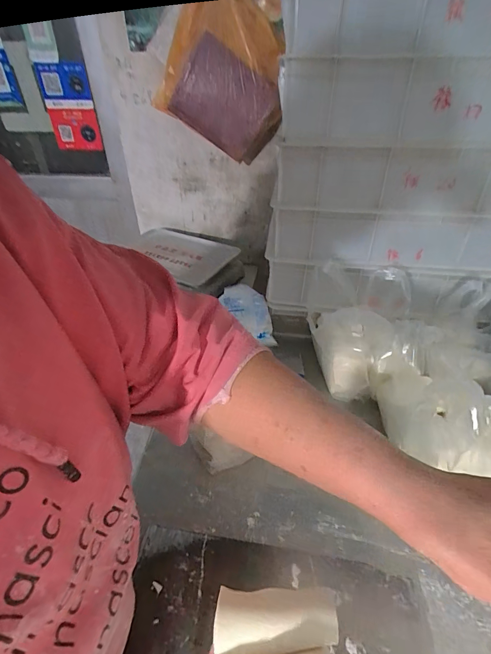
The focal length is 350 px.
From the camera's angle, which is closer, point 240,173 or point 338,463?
point 338,463

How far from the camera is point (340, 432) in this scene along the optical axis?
23.2 cm

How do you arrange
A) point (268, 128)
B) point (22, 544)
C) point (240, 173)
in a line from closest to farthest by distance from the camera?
point (22, 544) < point (268, 128) < point (240, 173)

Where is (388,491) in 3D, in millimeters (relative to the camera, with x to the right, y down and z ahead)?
(83, 95, 204)

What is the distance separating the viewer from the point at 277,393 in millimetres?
258

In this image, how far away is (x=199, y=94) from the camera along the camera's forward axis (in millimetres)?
857

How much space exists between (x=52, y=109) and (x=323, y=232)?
99.9cm

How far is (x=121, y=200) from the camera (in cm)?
125.2

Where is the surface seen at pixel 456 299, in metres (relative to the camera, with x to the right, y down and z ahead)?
(0.417, -0.055, 0.700)

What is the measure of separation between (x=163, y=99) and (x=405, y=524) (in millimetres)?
990

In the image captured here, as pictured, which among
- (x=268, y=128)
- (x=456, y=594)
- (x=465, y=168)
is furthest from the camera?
(x=268, y=128)

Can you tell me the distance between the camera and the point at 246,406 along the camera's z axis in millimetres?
270

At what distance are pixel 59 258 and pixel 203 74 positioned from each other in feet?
2.606

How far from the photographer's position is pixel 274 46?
0.688 meters

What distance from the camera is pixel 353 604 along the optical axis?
0.439 meters

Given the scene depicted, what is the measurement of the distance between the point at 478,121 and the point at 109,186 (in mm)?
1095

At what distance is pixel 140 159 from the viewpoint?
1056 millimetres

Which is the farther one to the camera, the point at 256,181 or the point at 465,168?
the point at 256,181

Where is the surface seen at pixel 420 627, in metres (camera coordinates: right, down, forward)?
(0.211, 0.361, 0.424)

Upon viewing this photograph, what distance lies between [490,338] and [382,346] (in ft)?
0.661

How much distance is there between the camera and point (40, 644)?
0.214 m

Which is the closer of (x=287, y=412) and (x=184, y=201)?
(x=287, y=412)
